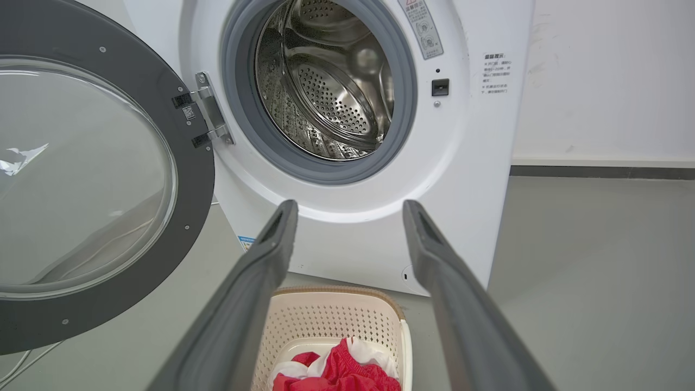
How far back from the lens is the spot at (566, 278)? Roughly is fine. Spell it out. Sixty-one centimetres
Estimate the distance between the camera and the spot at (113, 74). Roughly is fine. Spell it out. Thirty-seven centimetres
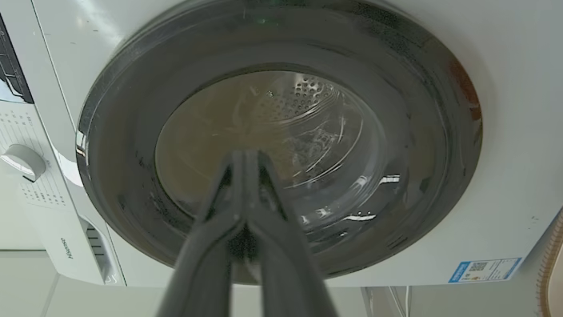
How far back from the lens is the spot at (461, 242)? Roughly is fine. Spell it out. Sixty-eight centimetres
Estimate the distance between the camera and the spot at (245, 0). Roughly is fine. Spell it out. Thirty-four centimetres
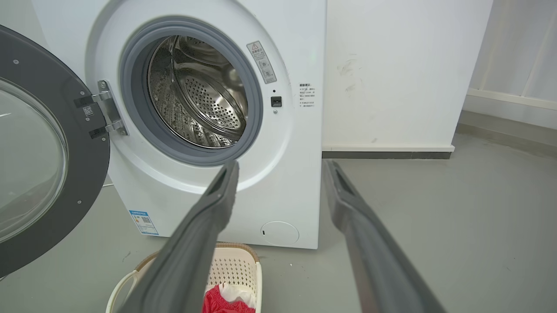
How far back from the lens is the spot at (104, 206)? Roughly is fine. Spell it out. Ninety-six centimetres
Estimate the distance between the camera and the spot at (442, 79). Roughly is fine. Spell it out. Eighty-nine centimetres
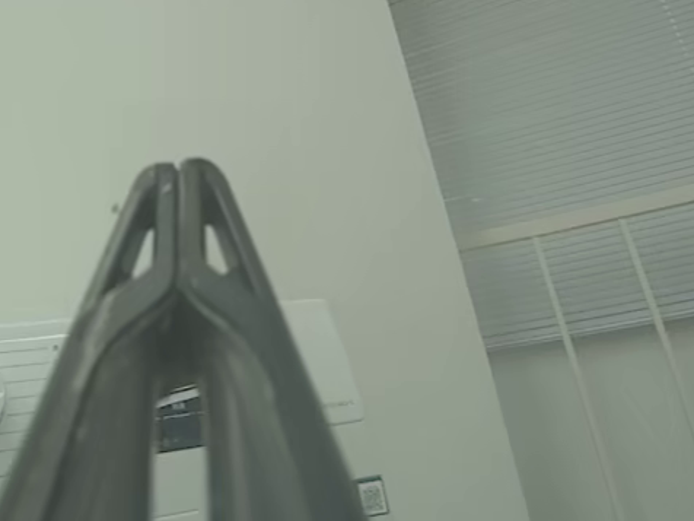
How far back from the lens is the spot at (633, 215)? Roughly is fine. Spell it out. One hundred ninety-four centimetres
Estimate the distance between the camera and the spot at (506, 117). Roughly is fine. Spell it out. Two hundred sixteen centimetres
